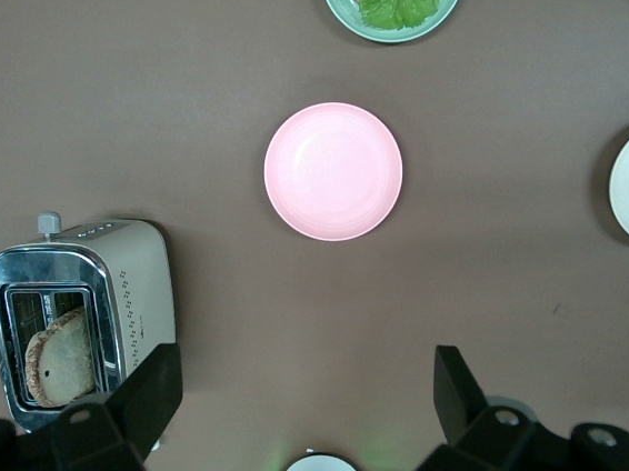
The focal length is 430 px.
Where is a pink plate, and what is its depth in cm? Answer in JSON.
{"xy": [332, 171], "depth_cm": 64.3}
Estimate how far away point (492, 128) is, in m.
0.632
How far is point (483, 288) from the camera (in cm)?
67.1
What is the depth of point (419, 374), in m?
0.698
